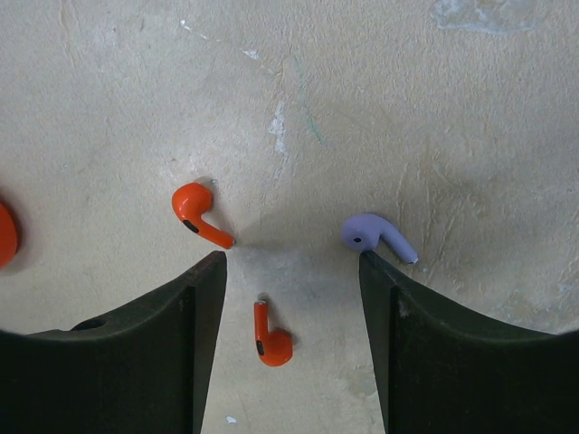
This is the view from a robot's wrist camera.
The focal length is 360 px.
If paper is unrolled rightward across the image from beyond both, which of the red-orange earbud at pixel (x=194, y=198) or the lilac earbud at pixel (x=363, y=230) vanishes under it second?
the lilac earbud
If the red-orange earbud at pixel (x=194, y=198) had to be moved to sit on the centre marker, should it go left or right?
right
